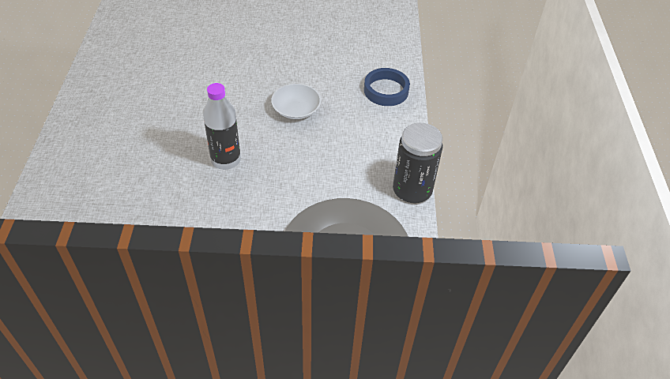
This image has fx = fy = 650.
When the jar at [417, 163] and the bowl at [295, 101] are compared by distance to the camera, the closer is the jar.
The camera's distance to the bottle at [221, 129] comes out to 1.143 m.
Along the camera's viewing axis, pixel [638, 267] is 1.086 m out.
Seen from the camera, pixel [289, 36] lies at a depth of 1.494 m.
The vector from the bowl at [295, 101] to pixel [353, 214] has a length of 0.321 m.
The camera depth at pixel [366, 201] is 1.163 m.
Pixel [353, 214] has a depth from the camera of 1.151 m.
